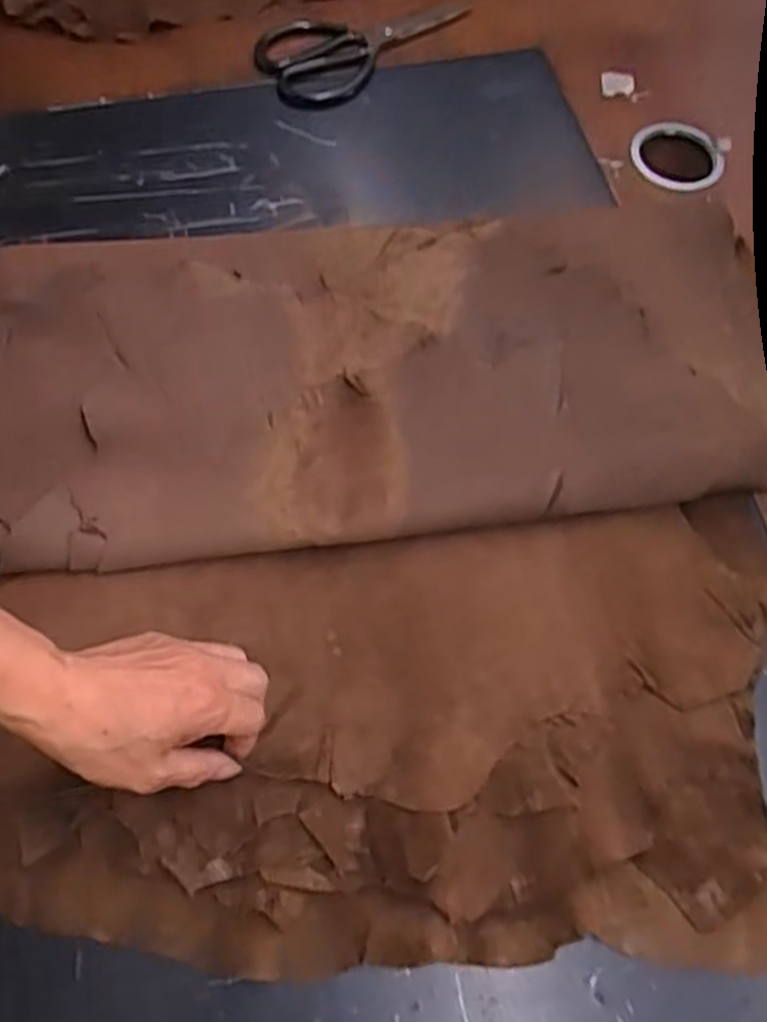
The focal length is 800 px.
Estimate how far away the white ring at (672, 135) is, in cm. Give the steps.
Endpoints: (629, 157), (724, 157)
True size ≈ 9.5 cm
Size in pixels = 724 - 629 = 95 px
Distance from the camera = focal length × true size / size in pixels = 800 × 9.5 / 95 = 80.0 cm
